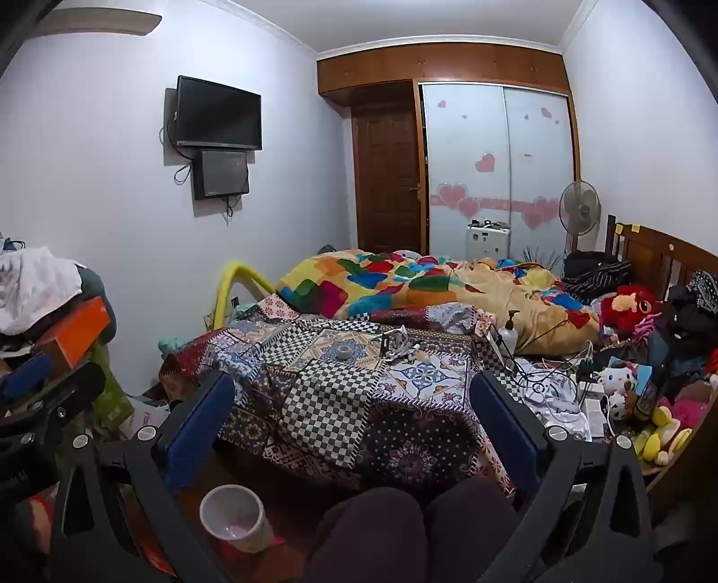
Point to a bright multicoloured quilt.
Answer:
(404, 283)

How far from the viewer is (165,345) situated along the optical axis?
106.5 centimetres

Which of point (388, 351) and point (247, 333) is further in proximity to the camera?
point (247, 333)

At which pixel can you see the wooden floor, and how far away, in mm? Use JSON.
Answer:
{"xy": [292, 493], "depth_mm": 744}

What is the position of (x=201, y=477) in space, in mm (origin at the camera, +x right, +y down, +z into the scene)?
(-559, 679, 762)

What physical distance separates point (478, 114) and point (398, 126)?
1069 millimetres

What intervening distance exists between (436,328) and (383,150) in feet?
8.892

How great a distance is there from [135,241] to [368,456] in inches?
52.17

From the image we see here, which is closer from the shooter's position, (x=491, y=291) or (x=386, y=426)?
(x=386, y=426)

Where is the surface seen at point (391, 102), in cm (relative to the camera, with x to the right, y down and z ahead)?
(48.0, -226.0, 262.8)

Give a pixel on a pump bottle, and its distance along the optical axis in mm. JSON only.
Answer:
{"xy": [510, 330], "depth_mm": 732}

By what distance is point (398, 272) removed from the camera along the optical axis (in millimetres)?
1340

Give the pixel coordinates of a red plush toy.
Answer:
[628,305]

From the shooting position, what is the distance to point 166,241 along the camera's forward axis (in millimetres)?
1187

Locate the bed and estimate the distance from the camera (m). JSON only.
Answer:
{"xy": [404, 431], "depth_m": 0.523}

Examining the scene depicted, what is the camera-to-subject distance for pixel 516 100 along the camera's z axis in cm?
168.6

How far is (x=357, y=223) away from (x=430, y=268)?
83.05 inches

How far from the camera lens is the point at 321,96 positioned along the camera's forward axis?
2.364 meters

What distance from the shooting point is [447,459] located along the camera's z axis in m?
0.465

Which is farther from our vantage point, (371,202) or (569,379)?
(371,202)

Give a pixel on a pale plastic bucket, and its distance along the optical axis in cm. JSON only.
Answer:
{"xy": [236, 516], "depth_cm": 60.6}

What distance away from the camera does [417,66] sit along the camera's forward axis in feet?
6.099

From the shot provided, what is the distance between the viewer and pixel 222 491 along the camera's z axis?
57.5 centimetres
